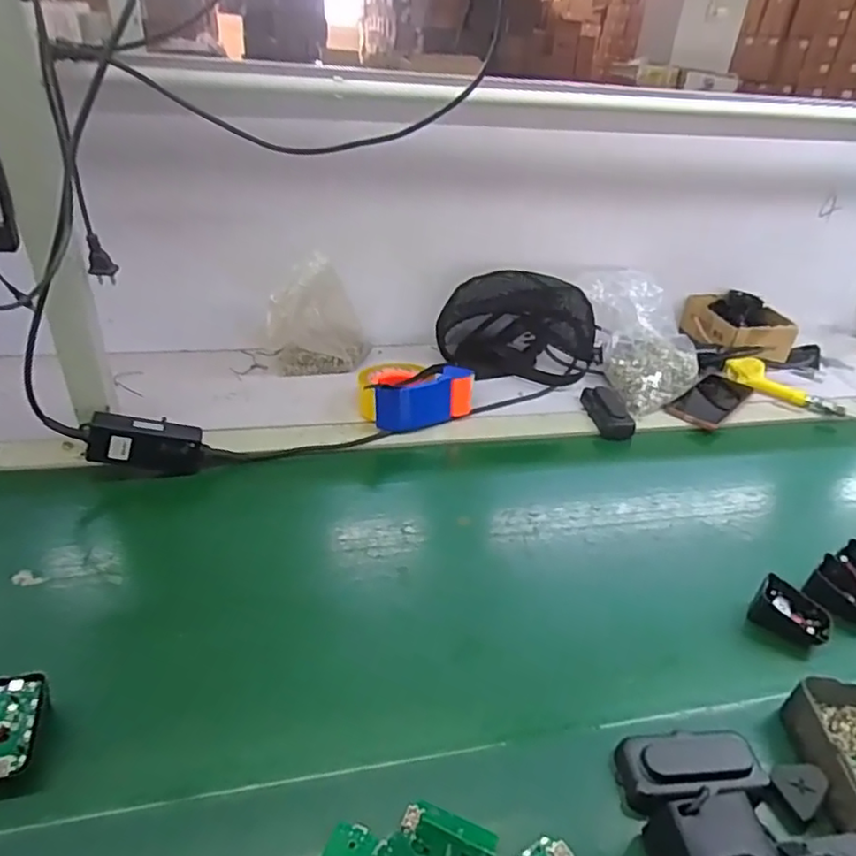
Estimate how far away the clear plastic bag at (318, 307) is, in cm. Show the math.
Endpoints: (302, 263), (348, 372)
Physical span: about 17.4 cm
Span in pixels = sqrt((348 - 302)^2 + (372 - 263)^2) = 118 px
Focal length: about 610 px
Depth = focal length * physical span / span in pixels = 610 * 17.4 / 118 = 89.9 cm
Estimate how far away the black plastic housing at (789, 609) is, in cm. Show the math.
Endpoints: (755, 594), (830, 636)
Physical span: about 8.3 cm
Span in pixels = sqrt((830 - 755)^2 + (636 - 594)^2) = 86 px
Depth = focal length * physical span / span in pixels = 610 * 8.3 / 86 = 58.9 cm
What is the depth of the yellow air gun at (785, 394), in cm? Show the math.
Endpoints: (725, 361), (847, 415)
Physical span: about 21.2 cm
Span in pixels = sqrt((847 - 725)^2 + (415 - 361)^2) = 133 px
Depth = focal length * physical span / span in pixels = 610 * 21.2 / 133 = 97.2 cm
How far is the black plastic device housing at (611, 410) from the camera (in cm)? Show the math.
Endpoints: (593, 387), (625, 440)
Physical span: about 9.0 cm
Span in pixels = sqrt((625 - 593)^2 + (440 - 387)^2) = 62 px
Depth = focal length * physical span / span in pixels = 610 * 9.0 / 62 = 88.5 cm
